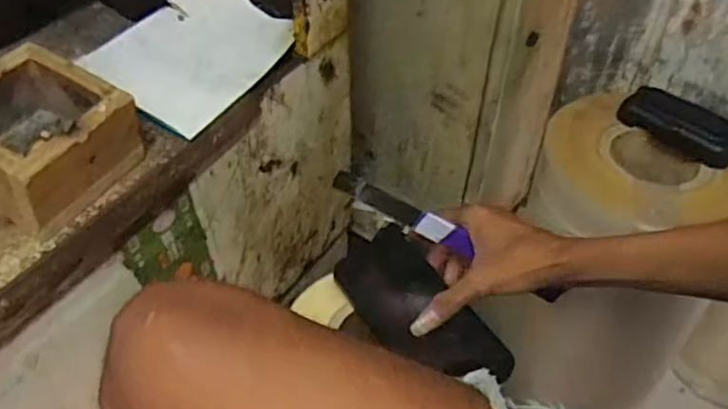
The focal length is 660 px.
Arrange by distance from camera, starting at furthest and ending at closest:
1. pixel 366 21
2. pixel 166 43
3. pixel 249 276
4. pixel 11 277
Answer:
pixel 366 21 > pixel 249 276 > pixel 166 43 > pixel 11 277

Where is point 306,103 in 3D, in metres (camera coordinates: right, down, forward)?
(-0.068, -0.120, 0.776)

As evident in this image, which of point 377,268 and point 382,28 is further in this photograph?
point 382,28

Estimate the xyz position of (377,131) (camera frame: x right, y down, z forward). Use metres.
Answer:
(0.024, -0.127, 1.129)

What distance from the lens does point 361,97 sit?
109.0 centimetres

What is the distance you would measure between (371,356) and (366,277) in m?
0.25

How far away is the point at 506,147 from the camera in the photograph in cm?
110.7

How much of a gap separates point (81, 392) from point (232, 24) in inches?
16.95

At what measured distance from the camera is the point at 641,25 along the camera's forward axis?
3.250 ft

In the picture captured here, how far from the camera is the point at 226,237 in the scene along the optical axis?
751 mm

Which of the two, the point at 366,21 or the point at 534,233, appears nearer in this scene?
the point at 534,233

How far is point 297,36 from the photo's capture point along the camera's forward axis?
0.73 meters

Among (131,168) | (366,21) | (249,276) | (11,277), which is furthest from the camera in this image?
(366,21)

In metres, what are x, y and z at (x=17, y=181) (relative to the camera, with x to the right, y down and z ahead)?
(-0.258, -0.017, 0.488)

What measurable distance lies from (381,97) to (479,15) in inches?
9.04

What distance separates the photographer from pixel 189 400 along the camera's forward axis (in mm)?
316

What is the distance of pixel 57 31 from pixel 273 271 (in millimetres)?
390

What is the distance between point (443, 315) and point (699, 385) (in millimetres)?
599

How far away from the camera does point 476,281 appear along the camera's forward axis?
1.742 ft

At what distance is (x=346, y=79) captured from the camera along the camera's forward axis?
32.51 inches

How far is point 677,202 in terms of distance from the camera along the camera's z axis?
1.786 feet

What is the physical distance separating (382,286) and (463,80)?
462mm

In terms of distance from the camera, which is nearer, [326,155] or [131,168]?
[131,168]
